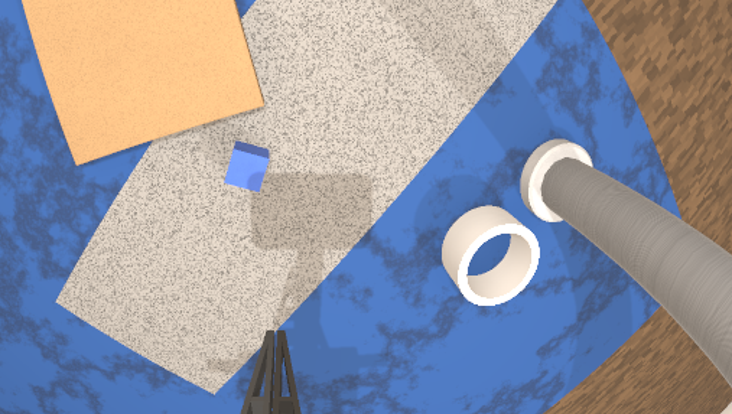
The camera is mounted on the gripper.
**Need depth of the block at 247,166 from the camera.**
The block at 247,166 appears at a camera distance of 371 mm.

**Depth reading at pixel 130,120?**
From the lens, pixel 130,120 is about 337 mm away.

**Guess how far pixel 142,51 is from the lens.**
As far as I can tell, pixel 142,51 is 318 mm from the camera.

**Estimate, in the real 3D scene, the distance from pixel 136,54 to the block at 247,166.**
Taking depth into account, pixel 136,54 and the block at 247,166 are 134 mm apart.

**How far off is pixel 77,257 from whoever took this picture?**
Pixel 77,257 is at a depth of 398 mm.

